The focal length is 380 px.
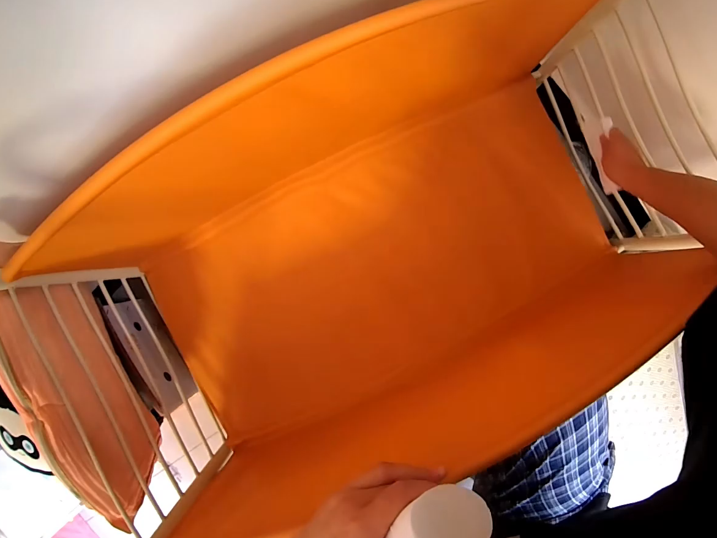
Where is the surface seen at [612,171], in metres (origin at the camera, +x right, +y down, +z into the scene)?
(0.336, -0.127, 0.406)

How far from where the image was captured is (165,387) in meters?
0.63

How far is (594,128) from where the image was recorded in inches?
17.48

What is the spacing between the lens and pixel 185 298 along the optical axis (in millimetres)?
593

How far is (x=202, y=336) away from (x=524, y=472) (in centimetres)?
51.2

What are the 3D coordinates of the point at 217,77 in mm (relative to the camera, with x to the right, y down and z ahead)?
(-170, -203, 361)

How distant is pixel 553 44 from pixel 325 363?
22.82 inches

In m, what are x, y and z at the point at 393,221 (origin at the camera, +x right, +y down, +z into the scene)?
(0.050, -0.068, 0.539)

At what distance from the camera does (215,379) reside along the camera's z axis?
1.909 feet

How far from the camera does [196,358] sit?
59.2 cm

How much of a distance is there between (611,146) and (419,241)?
0.31 m

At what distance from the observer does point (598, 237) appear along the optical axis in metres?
0.51

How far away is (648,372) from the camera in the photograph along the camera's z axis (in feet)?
1.64

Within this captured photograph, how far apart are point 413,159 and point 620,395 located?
0.52m

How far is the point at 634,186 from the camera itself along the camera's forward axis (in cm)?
36.6

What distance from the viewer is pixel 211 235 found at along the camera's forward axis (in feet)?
1.87
